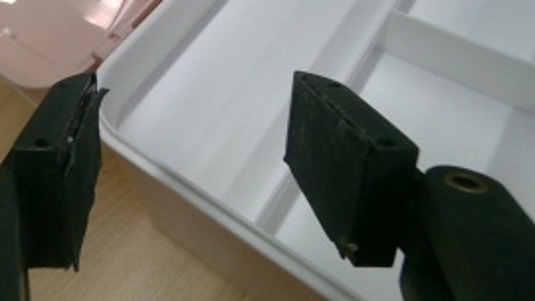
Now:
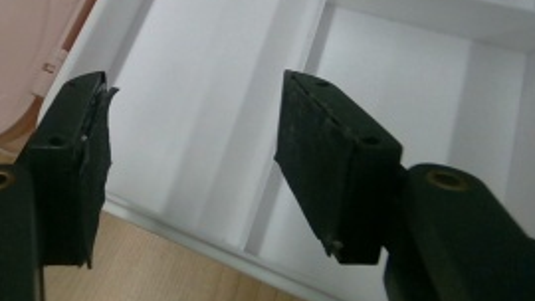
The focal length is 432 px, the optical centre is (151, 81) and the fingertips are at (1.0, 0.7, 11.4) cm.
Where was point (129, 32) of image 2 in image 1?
[185, 39]
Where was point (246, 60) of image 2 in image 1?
[289, 81]
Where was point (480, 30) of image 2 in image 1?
[523, 97]
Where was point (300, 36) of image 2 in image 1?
[344, 69]
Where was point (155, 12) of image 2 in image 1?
[212, 28]
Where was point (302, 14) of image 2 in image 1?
[350, 51]
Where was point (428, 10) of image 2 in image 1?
[473, 68]
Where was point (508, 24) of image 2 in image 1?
out of view
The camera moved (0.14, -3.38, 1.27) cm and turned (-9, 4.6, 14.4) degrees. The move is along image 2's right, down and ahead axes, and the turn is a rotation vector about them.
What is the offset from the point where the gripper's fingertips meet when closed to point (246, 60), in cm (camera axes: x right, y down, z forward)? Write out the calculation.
In image 1: (289, 81)
Lens distortion: small
Corrected for the turn = (289, 81) rotated by (9, -4.6, -14.4) degrees = (241, -16)
Disparity in y = -16 - 60 = -76 px
Pixels from centre = -16 - 81 = -97 px
Depth = (focal length * move down - pixels from centre * move ahead) / disparity = (432 * (-3.38) - (-97) * 1.27) / (-76) = (-1460.16 - (-123.19)) / (-76) = -1336.97 / (-76) = 17.6 cm
Right of the camera = (x - centre x) * depth / focal length = (246 - 151) * 17.6 / 432 = 3.9 cm
Down from the camera = (y - centre y) * depth / focal length = (60 - 81) * 17.6 / 432 = -0.9 cm
Offset = (right, down, depth) - fingertips = (3.9, -0.9, 17.6) - (1.0, 0.7, 11.4) = (2.9, -1.6, 6.2) cm
Between the fingers? no
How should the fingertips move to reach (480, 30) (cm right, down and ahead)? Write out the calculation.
In image 1: (523, 97)
Lens distortion: small
Corrected for the turn = (523, 97) rotated by (9, -4.6, -14.4) degrees = (459, -55)
Disparity in y = -55 - 30 = -85 px
Pixels from centre = -55 - 81 = -136 px
Depth = (focal length * move down - pixels from centre * move ahead) / disparity = (432 * (-3.38) - (-136) * 1.27) / (-85) = (-1460.16 - (-172.72)) / (-85) = -1287.44 / (-85) = 15.1 cm
Right of the camera = (x - centre x) * depth / focal length = (480 - 151) * 15.1 / 432 = 11.5 cm
Down from the camera = (y - centre y) * depth / focal length = (30 - 81) * 15.1 / 432 = -1.8 cm
Offset = (right, down, depth) - fingertips = (11.5, -1.8, 15.1) - (1.0, 0.7, 11.4) = (10.5, -2.5, 3.7) cm
Between the fingers? no
